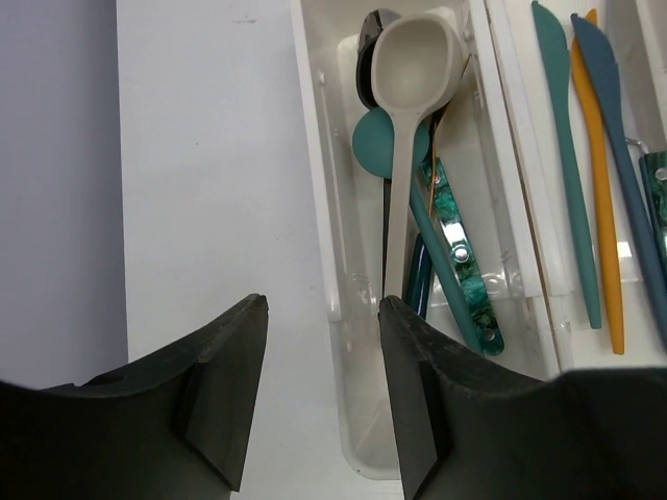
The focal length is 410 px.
### Work out how far the orange knife at (599, 208) is from the beige spoon at (412, 63). Report lengths in centimeters. Leave out the unit.
12.3

### Work out how far point (587, 293) is from the green marbled handle at (459, 250). Report lengths in centimeters. Leave out the unit.
6.7

### Work out how far point (539, 198) is from point (13, 319). Report lengths in centimeters. Leave out the unit.
32.0

### Work out how far point (464, 246) is from point (224, 244). Report lengths in centimeters. Leave out the unit.
16.8

### Work out how far point (387, 244) is from point (281, 189). Report lengths in centimeters. Leave out the unit.
9.2

